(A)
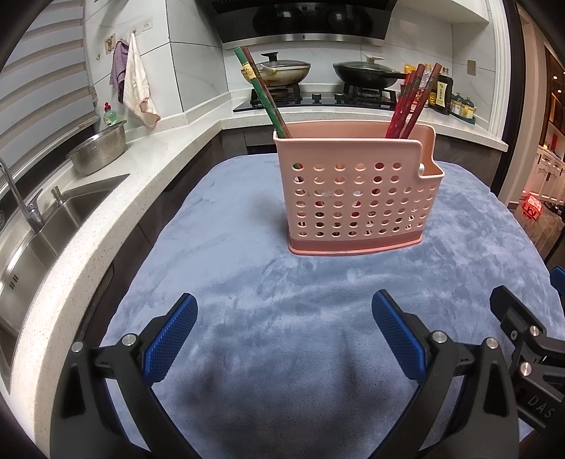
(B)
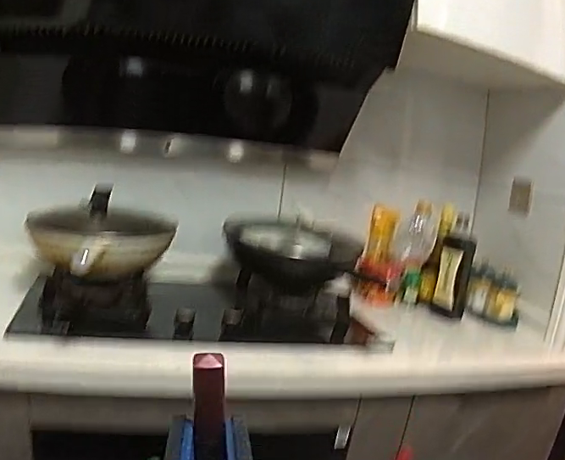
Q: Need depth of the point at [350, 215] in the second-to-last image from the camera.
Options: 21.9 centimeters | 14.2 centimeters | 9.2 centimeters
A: 21.9 centimeters
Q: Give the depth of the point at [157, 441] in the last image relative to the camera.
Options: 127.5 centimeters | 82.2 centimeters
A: 82.2 centimeters
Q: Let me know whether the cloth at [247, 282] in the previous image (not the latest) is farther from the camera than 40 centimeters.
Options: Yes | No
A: No
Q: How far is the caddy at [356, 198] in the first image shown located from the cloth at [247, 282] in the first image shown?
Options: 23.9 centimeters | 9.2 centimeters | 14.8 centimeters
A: 14.8 centimeters
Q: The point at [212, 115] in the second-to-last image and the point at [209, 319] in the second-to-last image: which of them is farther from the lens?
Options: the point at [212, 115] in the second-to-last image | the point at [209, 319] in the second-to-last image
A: the point at [212, 115] in the second-to-last image
